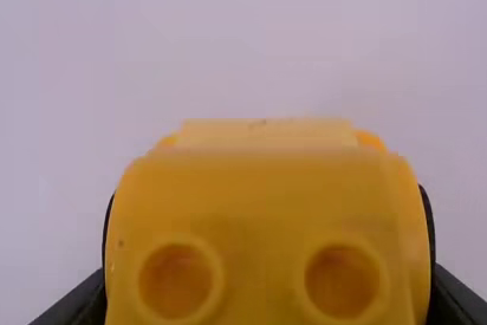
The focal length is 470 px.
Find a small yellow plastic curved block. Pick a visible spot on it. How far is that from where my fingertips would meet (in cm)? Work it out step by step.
Where the fingertips would meet: pixel (270, 293), depth ~ 9.5 cm
Small yellow plastic curved block: pixel (267, 242), depth ~ 6.6 cm
Forward = object depth - fingertip depth = 6.6 - 9.5 = -2.9 cm
Right of the fingertips ~ -0.1 cm
Down from the fingertips ~ -1.8 cm
Distance = sqrt(forward**2 + right**2 + down**2) = sqrt((-2.9)**2 + (-0.1)**2 + (-1.8)**2) = 3.4 cm
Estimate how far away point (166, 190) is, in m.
0.069
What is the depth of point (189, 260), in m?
0.066
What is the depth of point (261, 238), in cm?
6.6
